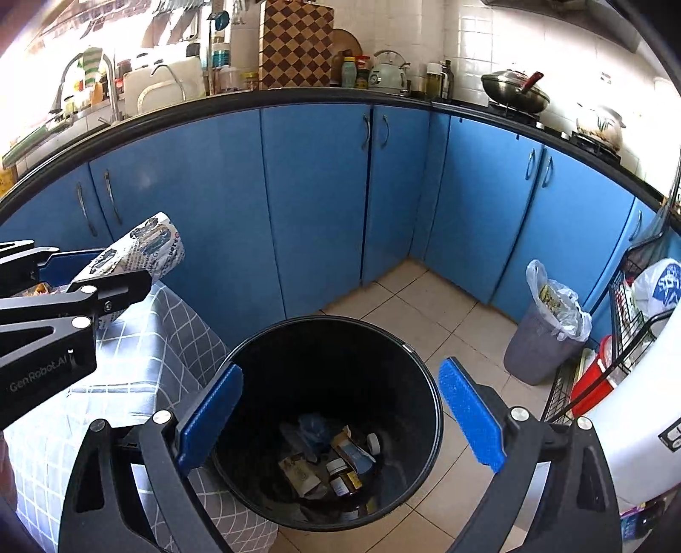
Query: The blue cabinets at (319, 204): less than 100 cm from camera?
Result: yes
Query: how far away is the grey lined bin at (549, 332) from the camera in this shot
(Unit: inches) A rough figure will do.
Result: It's about 24 in away.
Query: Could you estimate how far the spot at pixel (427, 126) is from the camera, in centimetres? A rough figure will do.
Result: I'd say 85 cm.
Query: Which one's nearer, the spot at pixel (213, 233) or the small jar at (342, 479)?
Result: The small jar at (342, 479) is nearer.
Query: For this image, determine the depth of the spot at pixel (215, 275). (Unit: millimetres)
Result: It's about 603 mm away.
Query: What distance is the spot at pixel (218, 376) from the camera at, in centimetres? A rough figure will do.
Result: The camera is 9 cm from the spot at pixel (218, 376).
